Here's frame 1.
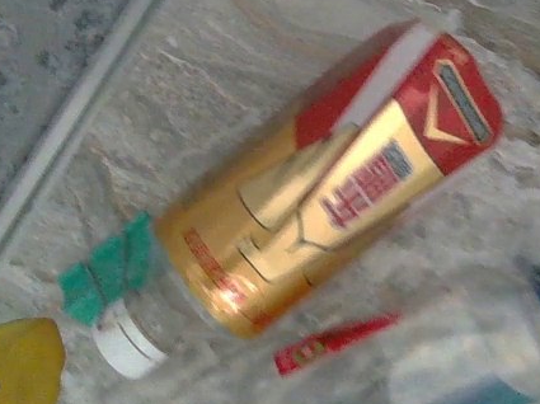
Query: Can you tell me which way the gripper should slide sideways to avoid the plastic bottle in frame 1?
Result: left
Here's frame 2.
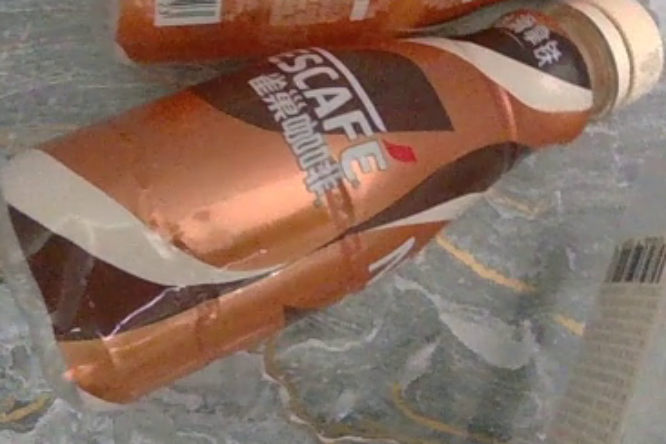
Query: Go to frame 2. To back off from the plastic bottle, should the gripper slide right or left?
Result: right
